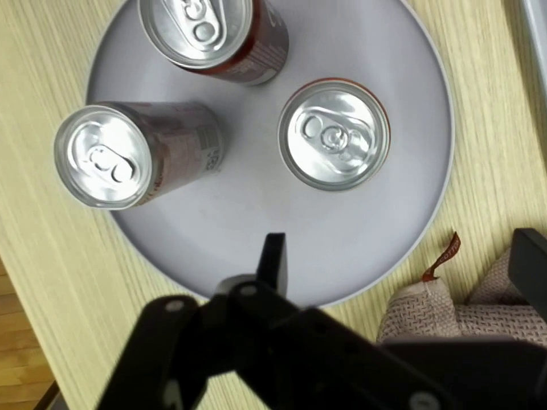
**So which is further, the round grey plate near <196, 231> or the silver lid near <333, 121>?
Options: the silver lid | the round grey plate**
the round grey plate

**What does the silver lid near <333, 121> measure across?
Options: 5 centimetres | 10 centimetres**
5 centimetres

**I want to know how far the brown cloth near <424, 314> is from the silver lid near <333, 121>.
Options: 18 centimetres | 166 centimetres | 37 centimetres | 79 centimetres**
18 centimetres

